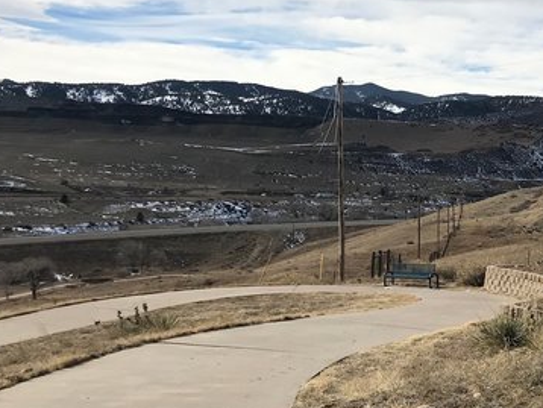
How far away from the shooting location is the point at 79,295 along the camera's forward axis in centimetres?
3350

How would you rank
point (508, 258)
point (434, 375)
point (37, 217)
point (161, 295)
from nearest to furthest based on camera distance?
point (434, 375) → point (161, 295) → point (508, 258) → point (37, 217)

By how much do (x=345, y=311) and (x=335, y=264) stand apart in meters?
18.6

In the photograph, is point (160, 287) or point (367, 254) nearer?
point (160, 287)

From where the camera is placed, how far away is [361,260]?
38373mm

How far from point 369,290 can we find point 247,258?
3488 cm

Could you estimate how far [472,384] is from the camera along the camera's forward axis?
7.57m

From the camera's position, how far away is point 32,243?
58.3 metres

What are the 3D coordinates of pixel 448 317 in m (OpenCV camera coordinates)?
(3.44, 2.22, 15.71)

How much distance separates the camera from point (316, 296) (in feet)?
68.7

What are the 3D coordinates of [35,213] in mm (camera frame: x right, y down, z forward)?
(-21527, 990, 78245)

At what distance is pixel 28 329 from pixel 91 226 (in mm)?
55809

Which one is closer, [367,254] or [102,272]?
[367,254]

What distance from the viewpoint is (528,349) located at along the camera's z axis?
818cm

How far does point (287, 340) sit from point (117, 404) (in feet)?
16.5

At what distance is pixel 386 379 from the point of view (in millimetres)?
8933

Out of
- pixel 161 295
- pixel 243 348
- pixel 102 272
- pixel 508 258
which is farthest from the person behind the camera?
pixel 102 272

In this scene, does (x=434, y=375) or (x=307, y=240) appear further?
(x=307, y=240)

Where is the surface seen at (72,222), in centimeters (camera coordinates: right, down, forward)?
(-1758, 175, 7525)

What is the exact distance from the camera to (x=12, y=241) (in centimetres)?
5935

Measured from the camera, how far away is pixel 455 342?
10837 millimetres

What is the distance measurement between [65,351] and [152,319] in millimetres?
3430

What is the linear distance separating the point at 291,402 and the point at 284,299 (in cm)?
1157
